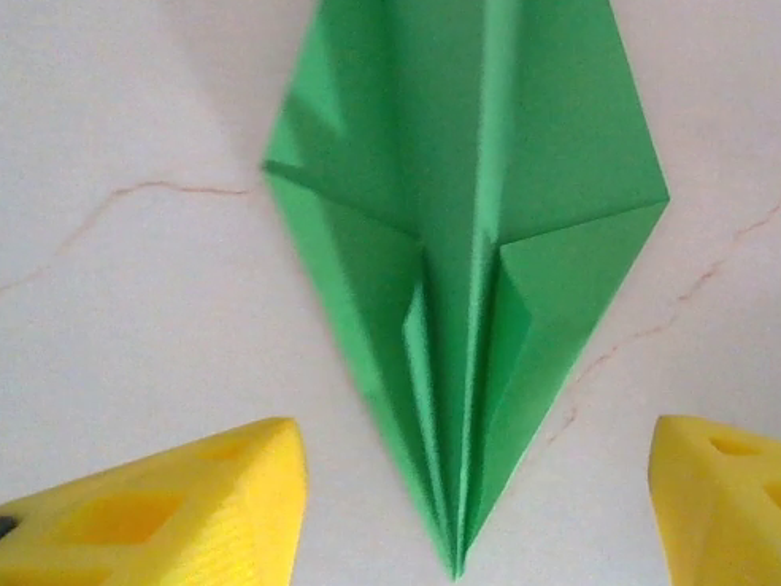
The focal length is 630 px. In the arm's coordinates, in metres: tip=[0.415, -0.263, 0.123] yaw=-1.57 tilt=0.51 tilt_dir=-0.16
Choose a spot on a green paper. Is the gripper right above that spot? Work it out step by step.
Green paper: at (467, 181)
Going straight down, the gripper lands at: (450, 363)
Gap right in the image ~ 0.004 m
Gap up in the image ~ 0.049 m
Image right, in the arm's axes = (cos(yaw), sin(yaw)) = (cos(-1.57), sin(-1.57)) = (0.001, -1.000)
Image up, in the arm's axes = (-sin(yaw), cos(yaw)) = (1.000, 0.001)
Move = gap right * image right + gap up * image up = 0.004 * (0.001, -1.000) + 0.049 * (1.000, 0.001) = (0.049, -0.004) m
Target = tip + move = (0.415, -0.263) + (0.049, -0.004) = (0.464, -0.267) m
Length of the move = sqrt(0.049**2 + (-0.004)**2) = 0.049 m
Lined up (within 0.02 m)? 0.049 >= 0.02, so no
